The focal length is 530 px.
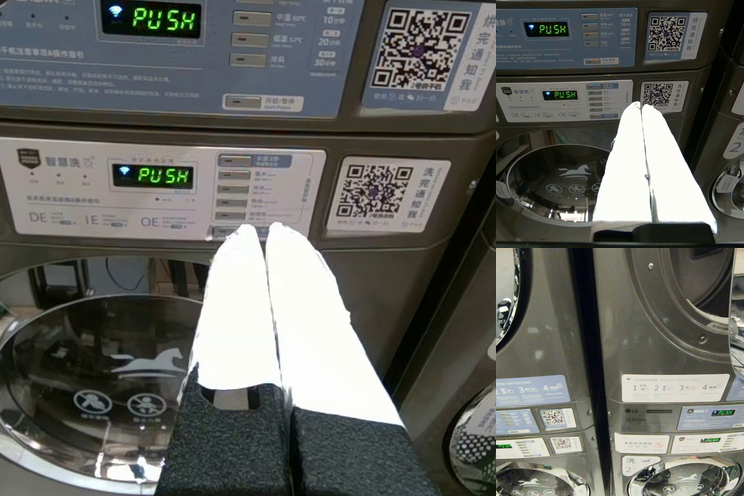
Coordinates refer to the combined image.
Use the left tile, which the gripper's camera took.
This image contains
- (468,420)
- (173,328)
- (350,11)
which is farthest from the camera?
(468,420)

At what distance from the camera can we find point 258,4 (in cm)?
38.3

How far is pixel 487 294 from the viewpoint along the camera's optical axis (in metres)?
0.62

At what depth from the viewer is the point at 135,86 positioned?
41.6 centimetres

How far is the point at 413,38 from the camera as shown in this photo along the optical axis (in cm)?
41.8

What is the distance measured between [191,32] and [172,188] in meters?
0.14

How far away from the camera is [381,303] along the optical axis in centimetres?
63.7

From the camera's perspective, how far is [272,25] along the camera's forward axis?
39.4cm

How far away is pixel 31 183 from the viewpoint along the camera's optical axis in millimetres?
473

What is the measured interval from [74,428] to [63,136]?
510 millimetres

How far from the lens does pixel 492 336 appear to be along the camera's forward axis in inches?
25.73

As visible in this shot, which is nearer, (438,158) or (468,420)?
(438,158)

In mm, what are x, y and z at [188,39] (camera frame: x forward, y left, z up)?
(395, 44, 152)

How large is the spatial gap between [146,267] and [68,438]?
39.4cm

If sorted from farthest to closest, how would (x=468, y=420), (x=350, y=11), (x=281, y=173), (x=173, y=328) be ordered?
(x=468, y=420)
(x=173, y=328)
(x=281, y=173)
(x=350, y=11)

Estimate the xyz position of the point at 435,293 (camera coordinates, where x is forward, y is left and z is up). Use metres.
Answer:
(0.700, -0.239, -0.058)

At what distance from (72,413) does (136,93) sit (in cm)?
52.0

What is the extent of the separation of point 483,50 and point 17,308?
1.719 ft

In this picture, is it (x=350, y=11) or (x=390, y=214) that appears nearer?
(x=350, y=11)

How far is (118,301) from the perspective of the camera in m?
0.60

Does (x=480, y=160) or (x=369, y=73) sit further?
(x=480, y=160)

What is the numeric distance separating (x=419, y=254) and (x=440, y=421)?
0.34 meters

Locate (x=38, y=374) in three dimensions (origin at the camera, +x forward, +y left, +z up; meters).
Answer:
(0.693, 0.279, -0.168)
